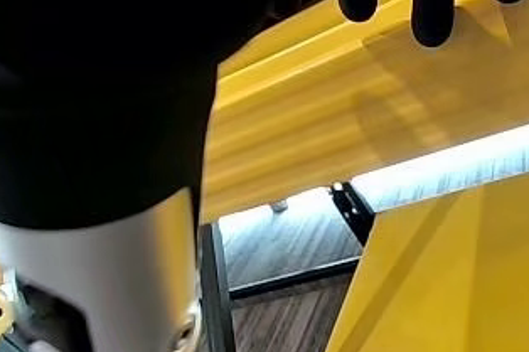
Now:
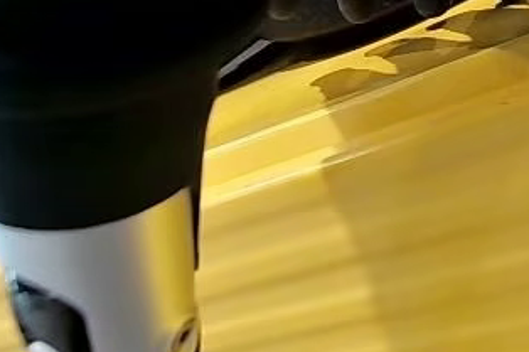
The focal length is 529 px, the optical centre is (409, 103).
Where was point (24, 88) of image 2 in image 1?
on the gripper
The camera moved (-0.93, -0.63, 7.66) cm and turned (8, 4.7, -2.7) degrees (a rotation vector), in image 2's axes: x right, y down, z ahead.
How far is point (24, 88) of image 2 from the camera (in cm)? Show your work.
In image 1: it moves with the camera, so can't triangulate
Estimated depth ≈ 4.9 cm
